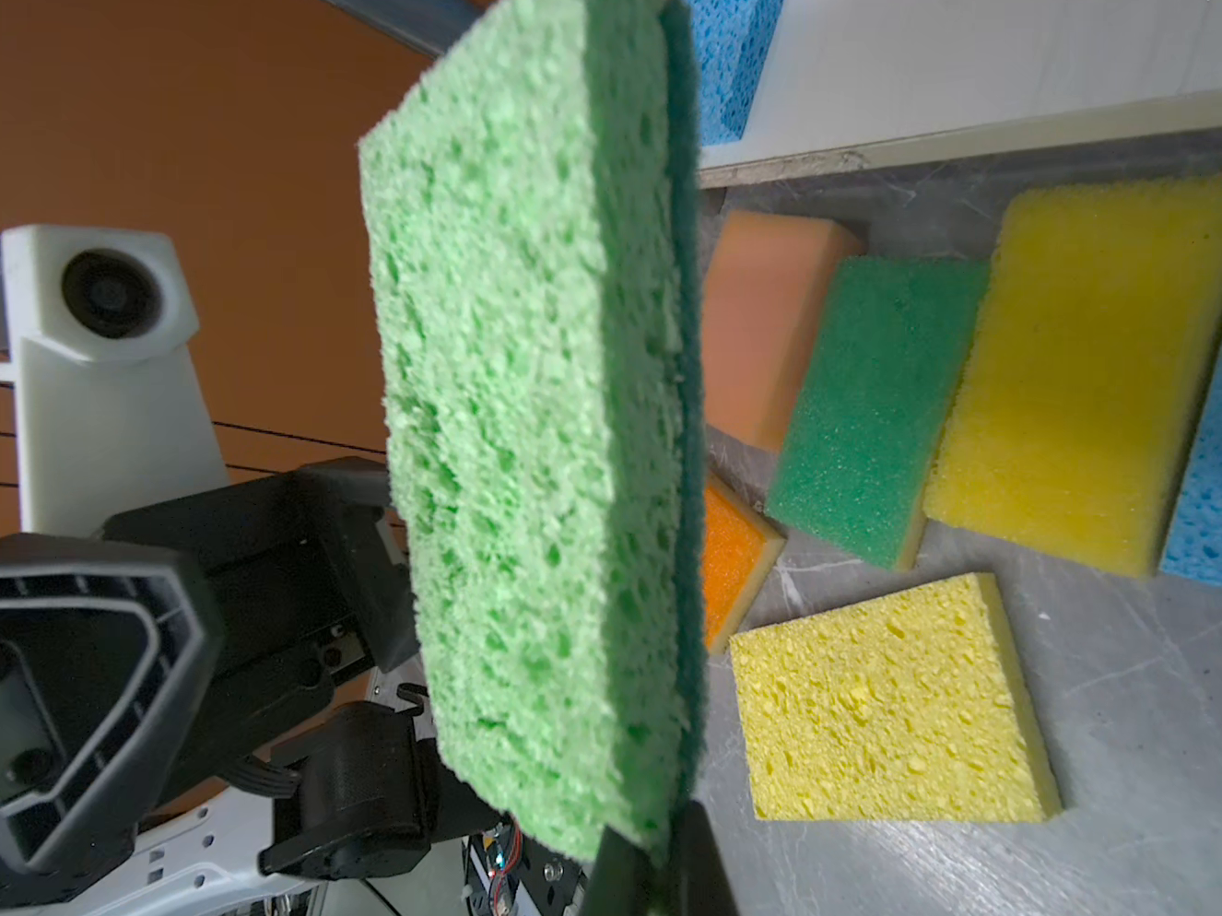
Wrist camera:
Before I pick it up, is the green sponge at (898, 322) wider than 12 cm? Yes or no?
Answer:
No.
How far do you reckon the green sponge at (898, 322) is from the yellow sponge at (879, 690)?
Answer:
About 13.8 cm.
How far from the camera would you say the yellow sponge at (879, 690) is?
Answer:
About 24.2 cm.
